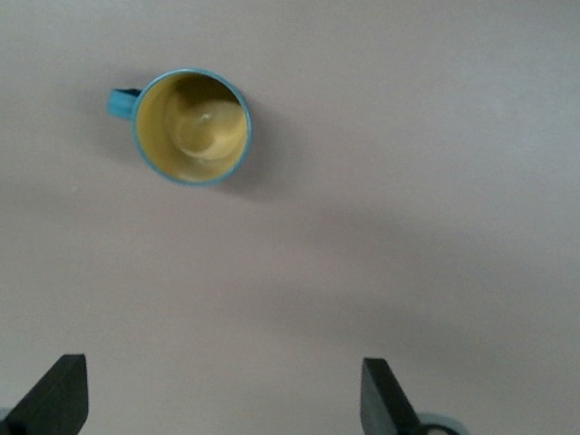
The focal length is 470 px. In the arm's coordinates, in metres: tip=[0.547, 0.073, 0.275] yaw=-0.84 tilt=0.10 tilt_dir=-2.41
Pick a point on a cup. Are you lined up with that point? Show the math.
Cup: pixel (192, 128)
Going straight down, the gripper lands at: (244, 199)
Offset right in the image ~ -0.046 m
Offset up in the image ~ 0.065 m
Image right, in the arm's axes = (cos(yaw), sin(yaw)) = (cos(-0.84), sin(-0.84)) = (0.667, -0.745)
Image up, in the arm's axes = (-sin(yaw), cos(yaw)) = (0.745, 0.667)
Move = offset right * image right + offset up * image up = -0.046 * (0.667, -0.745) + 0.065 * (0.745, 0.667) = (0.018, 0.078) m
Target = tip + move = (0.547, 0.073) + (0.018, 0.078) = (0.565, 0.151) m
Length of the move = sqrt(0.018**2 + 0.078**2) = 0.080 m
Lined up (within 0.02 m)? 0.080 >= 0.02, so no
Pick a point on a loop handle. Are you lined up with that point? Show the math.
Loop handle: pixel (121, 103)
Going straight down, the gripper lands at: (244, 199)
Offset right in the image ~ -0.085 m
Offset up in the image ~ 0.090 m
Image right, in the arm's axes = (cos(yaw), sin(yaw)) = (cos(-0.84), sin(-0.84)) = (0.667, -0.745)
Image up, in the arm's axes = (-sin(yaw), cos(yaw)) = (0.745, 0.667)
Move = offset right * image right + offset up * image up = -0.085 * (0.667, -0.745) + 0.090 * (0.745, 0.667) = (0.010, 0.123) m
Target = tip + move = (0.547, 0.073) + (0.010, 0.123) = (0.557, 0.196) m
Length of the move = sqrt(0.010**2 + 0.123**2) = 0.123 m
Lined up (within 0.02 m)? 0.123 >= 0.02, so no
